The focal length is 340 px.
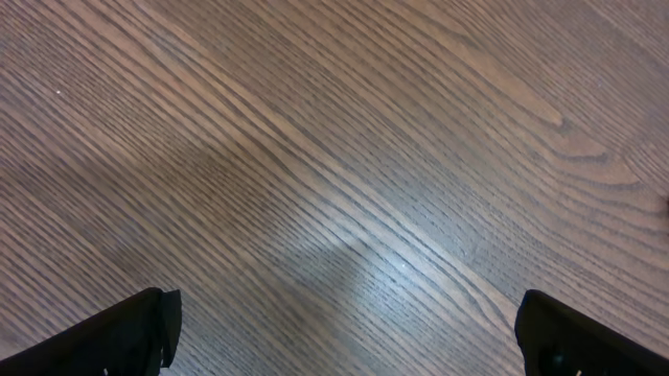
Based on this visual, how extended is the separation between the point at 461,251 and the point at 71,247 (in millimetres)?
205

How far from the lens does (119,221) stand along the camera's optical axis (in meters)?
0.17

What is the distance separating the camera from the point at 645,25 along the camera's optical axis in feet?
0.82

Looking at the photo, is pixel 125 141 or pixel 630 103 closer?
pixel 125 141

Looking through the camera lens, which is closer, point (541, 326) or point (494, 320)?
point (541, 326)

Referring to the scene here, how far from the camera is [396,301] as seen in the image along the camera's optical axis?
7.32 inches

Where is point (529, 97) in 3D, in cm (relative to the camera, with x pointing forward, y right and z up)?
(22.2, 12.8, 6.0)

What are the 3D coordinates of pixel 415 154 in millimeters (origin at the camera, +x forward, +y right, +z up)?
(202, 47, 21)

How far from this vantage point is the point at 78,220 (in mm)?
166

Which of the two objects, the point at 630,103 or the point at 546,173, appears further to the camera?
the point at 630,103

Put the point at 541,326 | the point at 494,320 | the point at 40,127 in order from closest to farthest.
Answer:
the point at 541,326 < the point at 40,127 < the point at 494,320

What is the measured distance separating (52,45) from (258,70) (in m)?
0.11

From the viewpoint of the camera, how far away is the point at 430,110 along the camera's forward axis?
8.18 inches

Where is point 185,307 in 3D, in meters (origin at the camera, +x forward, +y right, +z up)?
(0.168, -0.075, -0.059)

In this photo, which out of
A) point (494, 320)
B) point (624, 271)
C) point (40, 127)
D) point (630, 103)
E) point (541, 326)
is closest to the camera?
point (541, 326)

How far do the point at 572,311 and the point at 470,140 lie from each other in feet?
0.49

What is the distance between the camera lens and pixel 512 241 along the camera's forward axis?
20.4 cm

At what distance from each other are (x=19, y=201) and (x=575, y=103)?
12.93 inches

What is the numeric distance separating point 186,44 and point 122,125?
0.06 meters

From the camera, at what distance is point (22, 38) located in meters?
0.17

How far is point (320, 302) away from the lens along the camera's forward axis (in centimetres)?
17.9

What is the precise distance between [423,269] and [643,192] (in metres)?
0.17

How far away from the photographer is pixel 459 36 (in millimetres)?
220
